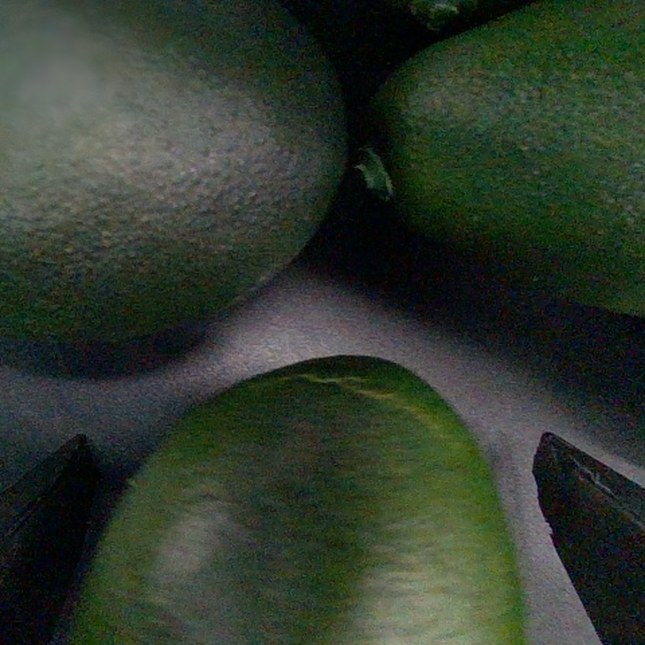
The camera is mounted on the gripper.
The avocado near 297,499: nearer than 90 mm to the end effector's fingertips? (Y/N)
Y
